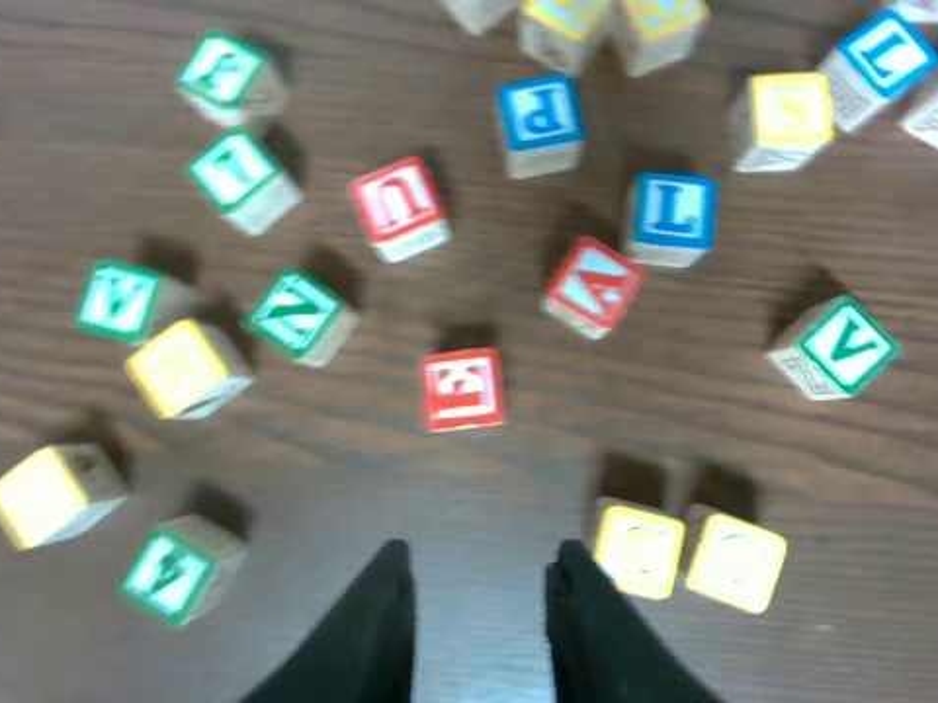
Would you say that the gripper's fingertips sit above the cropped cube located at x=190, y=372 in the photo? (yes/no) no
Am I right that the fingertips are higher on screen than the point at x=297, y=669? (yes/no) yes
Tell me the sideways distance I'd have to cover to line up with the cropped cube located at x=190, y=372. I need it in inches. left: 4.5
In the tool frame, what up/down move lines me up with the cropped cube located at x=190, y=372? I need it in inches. down: 1.9
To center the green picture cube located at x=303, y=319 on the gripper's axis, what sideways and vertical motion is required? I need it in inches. left: 2.7; down: 1.1
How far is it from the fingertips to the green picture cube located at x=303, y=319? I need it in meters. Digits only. 0.181
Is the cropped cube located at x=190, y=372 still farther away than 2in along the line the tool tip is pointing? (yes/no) yes
